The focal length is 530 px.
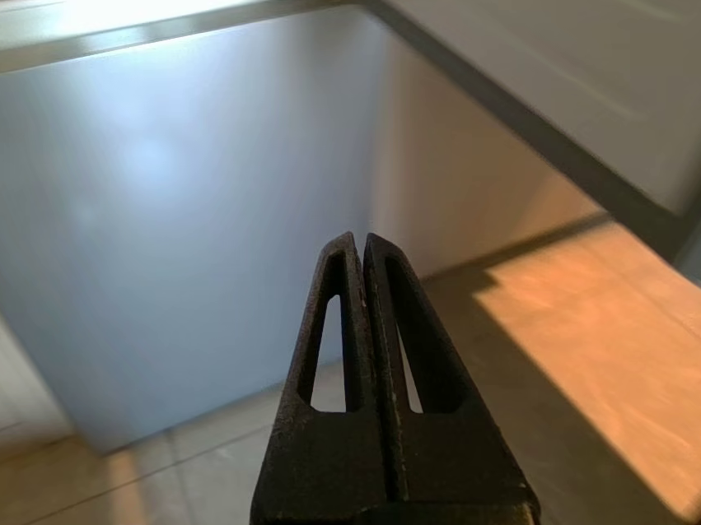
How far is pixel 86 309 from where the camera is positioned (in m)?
0.785

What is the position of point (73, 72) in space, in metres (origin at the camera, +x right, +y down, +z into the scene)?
(-0.305, -0.209, 0.575)

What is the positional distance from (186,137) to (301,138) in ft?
0.550

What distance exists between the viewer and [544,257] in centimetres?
147.1

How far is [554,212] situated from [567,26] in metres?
1.029

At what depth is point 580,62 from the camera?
0.405m

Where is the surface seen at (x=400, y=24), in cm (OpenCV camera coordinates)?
(5.4, -26.1, 59.4)

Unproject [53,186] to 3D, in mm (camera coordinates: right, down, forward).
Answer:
(-367, -95, 646)

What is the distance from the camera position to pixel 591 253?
1.481 metres

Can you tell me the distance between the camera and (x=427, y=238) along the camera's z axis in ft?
3.900

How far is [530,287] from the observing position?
1.390 metres

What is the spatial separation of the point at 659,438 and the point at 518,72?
953mm

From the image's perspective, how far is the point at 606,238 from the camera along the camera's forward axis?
152.2 centimetres

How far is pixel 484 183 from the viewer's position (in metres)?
1.167

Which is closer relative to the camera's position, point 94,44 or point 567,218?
point 94,44

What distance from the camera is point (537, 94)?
45.3cm

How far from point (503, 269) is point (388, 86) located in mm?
723

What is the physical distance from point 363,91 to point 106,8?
13.71 inches

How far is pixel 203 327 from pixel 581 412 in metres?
0.791

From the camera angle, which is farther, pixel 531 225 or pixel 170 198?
pixel 531 225

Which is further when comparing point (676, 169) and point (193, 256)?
point (193, 256)

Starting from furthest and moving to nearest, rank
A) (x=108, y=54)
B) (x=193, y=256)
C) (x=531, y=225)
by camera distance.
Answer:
(x=531, y=225) > (x=193, y=256) > (x=108, y=54)

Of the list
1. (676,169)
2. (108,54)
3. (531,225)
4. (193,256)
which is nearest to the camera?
(676,169)
